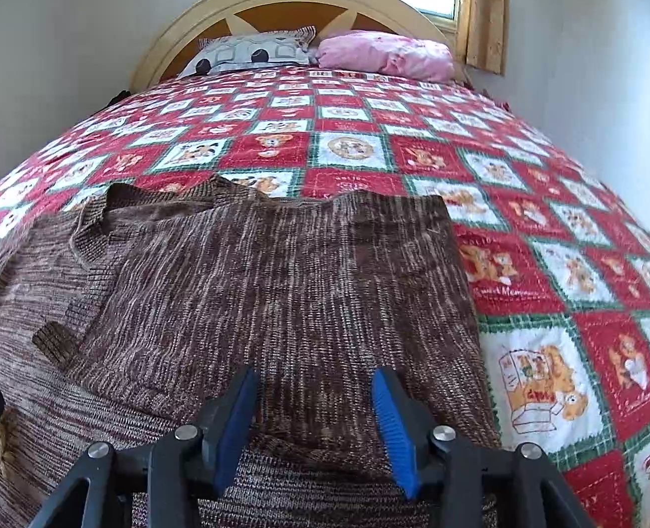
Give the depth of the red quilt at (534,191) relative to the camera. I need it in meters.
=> 0.315 meters
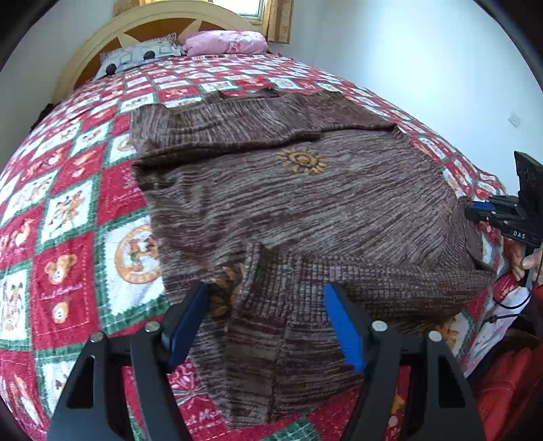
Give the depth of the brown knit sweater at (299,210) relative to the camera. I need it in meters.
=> 0.167 meters
